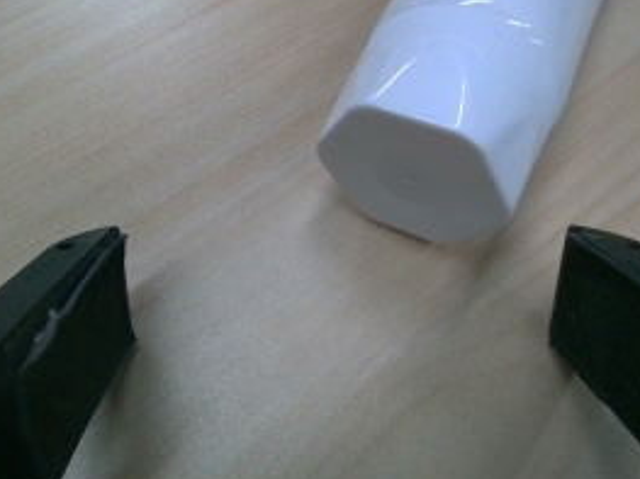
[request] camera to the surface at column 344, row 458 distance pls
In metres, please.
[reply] 0.097 m
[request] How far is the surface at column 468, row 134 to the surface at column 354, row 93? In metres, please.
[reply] 0.021 m
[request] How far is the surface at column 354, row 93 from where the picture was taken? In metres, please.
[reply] 0.090 m
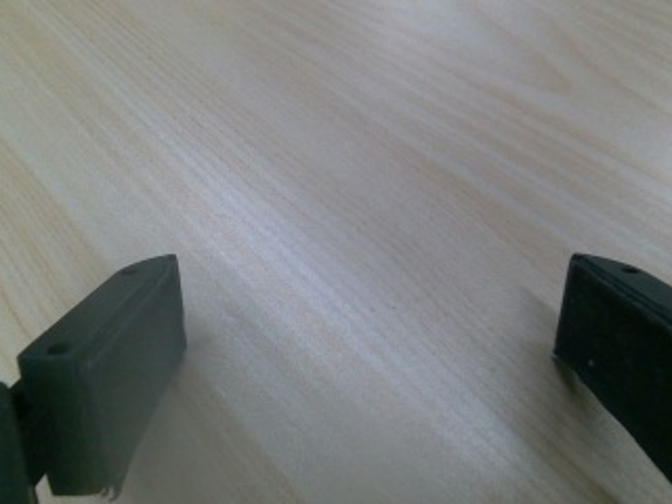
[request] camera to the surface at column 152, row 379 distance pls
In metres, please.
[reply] 0.076 m
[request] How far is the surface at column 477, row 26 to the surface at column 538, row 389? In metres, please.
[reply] 0.118 m
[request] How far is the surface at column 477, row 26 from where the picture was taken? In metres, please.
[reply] 0.152 m
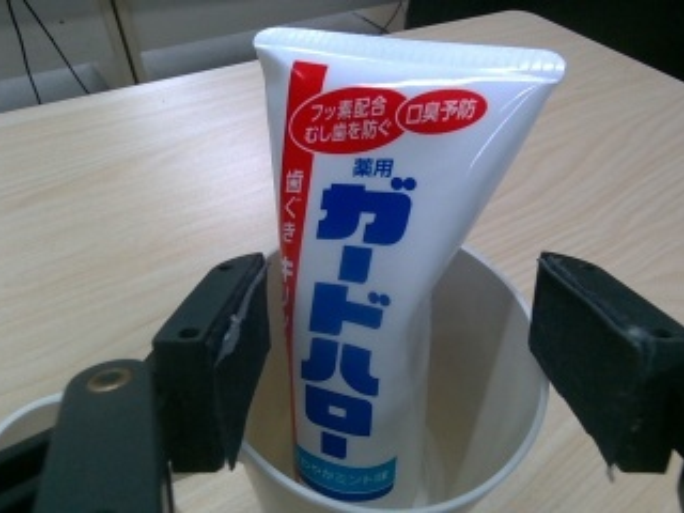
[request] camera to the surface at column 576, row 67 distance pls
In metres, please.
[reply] 0.424 m
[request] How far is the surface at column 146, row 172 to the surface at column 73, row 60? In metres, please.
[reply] 1.208 m
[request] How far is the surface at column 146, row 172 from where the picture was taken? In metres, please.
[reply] 0.293 m
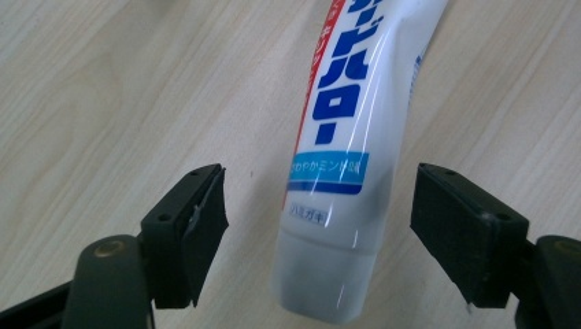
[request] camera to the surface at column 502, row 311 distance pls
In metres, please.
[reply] 0.128 m
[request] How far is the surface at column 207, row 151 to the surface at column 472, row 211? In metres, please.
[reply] 0.111 m
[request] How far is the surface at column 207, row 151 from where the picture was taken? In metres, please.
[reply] 0.143 m
